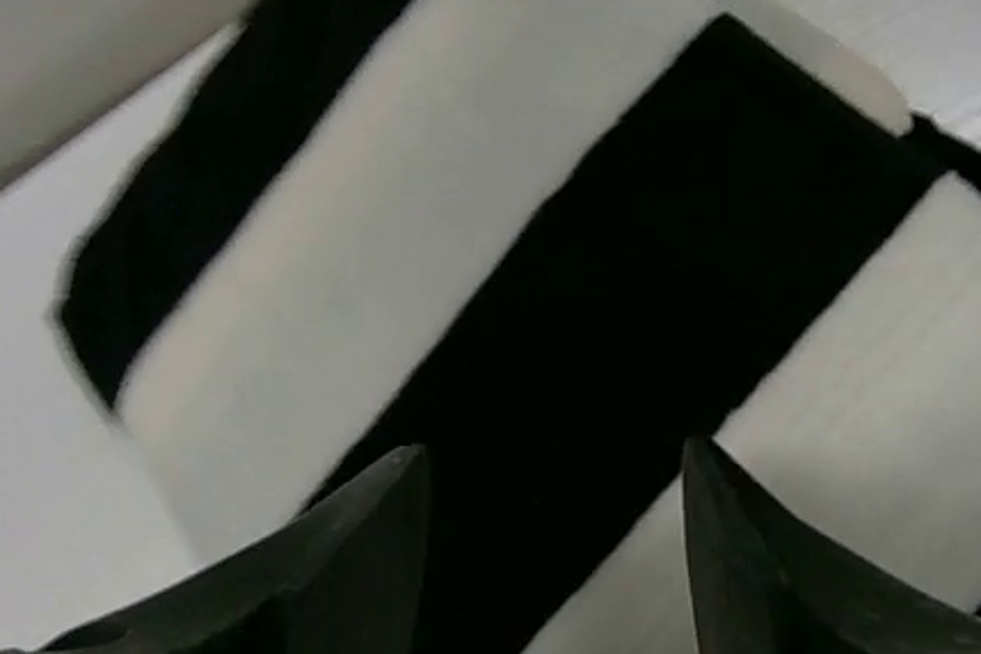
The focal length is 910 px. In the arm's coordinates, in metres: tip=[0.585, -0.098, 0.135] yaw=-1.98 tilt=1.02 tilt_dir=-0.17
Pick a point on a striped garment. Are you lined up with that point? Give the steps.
Striped garment: at (607, 225)
Going straight down, the gripper lands at: (637, 454)
Error right in the image ≈ -0.006 m
Error up in the image ≈ 0.050 m
Image right, in the arm's axes = (cos(yaw), sin(yaw)) = (cos(-1.98), sin(-1.98)) = (-0.398, -0.917)
Image up, in the arm's axes = (-sin(yaw), cos(yaw)) = (0.917, -0.398)
Move = error right · image right + error up · image up = -0.006 · (-0.398, -0.917) + 0.050 · (0.917, -0.398) = (0.048, -0.014) m
Goal = tip + move = (0.585, -0.098) + (0.048, -0.014) = (0.633, -0.112) m
Length of the move = √(0.048² + (-0.014)²) = 0.050 m
Lined up (within 0.02 m)? 0.050 ≥ 0.02, so no
